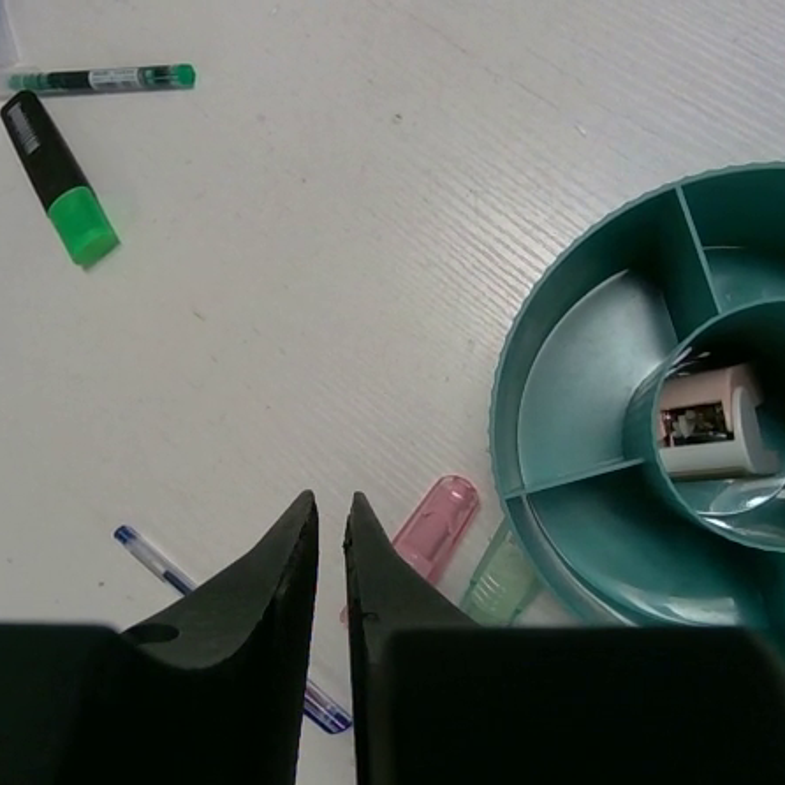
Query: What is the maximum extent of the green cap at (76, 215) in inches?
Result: About 1.4 in.
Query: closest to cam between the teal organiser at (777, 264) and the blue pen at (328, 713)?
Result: The teal organiser.
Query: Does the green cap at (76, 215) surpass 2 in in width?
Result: No.
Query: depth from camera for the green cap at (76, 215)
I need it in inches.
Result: About 13.9 in.
